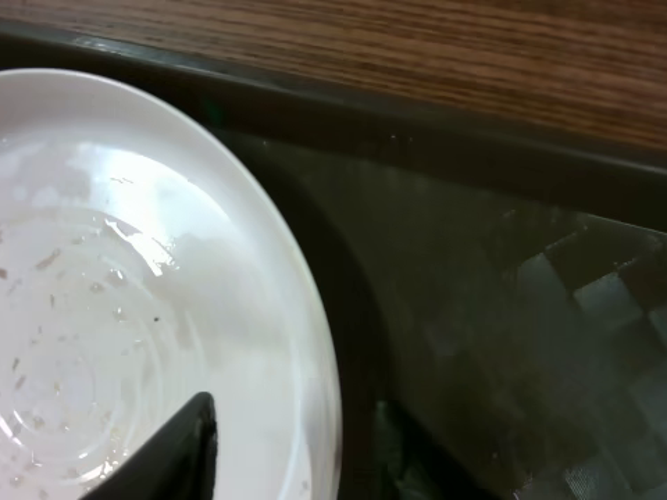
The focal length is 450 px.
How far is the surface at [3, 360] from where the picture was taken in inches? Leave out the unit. 5.4
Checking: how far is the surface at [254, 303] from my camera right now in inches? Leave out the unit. 5.0
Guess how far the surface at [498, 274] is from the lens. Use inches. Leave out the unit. 4.8
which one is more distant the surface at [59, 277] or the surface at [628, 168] surface at [59, 277]
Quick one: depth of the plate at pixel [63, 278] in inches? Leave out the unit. 5.3
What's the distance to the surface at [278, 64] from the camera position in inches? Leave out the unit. 5.3
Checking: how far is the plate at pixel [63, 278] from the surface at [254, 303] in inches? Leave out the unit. 2.5
